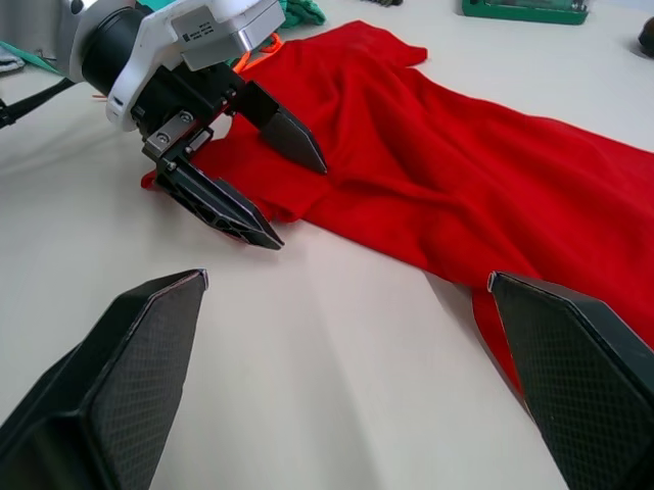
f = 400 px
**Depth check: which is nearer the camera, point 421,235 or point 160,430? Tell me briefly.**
I'd say point 160,430.

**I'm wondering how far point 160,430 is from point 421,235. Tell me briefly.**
~189mm

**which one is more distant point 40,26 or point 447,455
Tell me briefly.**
Point 40,26, it's more distant.

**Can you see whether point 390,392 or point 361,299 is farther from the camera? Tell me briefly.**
The more distant is point 361,299.

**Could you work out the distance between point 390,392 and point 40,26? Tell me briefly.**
I'd say 247mm.

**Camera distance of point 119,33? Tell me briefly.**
I'd estimate 202mm.

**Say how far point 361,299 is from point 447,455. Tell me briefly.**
They're about 84mm apart.

